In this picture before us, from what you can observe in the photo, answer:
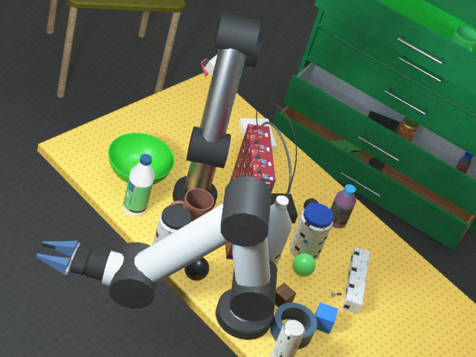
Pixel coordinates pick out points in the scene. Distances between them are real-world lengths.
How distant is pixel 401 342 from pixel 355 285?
18.3cm

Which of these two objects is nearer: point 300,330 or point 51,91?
point 300,330

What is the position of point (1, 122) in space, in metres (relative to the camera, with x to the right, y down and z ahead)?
(-0.870, -0.206, 4.138)

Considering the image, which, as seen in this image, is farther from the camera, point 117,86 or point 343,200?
point 117,86

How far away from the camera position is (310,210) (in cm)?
289.0

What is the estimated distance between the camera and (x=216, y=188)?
3.035 m

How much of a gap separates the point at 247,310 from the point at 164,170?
1.789 feet

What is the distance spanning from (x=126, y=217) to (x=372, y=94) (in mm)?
1547

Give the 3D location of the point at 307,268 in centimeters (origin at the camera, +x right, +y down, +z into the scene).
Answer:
(17.8, 23.1, 288.5)

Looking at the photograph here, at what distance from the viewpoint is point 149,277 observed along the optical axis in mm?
2620

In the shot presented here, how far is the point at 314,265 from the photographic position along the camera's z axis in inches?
114.03

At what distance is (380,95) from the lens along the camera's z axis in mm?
4178

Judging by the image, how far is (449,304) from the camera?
9.757ft

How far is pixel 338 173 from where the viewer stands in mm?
4281

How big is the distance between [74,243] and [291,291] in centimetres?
55.5

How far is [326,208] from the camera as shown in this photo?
290.6 centimetres

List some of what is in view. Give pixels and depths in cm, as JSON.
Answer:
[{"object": "jar", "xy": [312, 230], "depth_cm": 287.6}]

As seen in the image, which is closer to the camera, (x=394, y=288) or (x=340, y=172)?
(x=394, y=288)
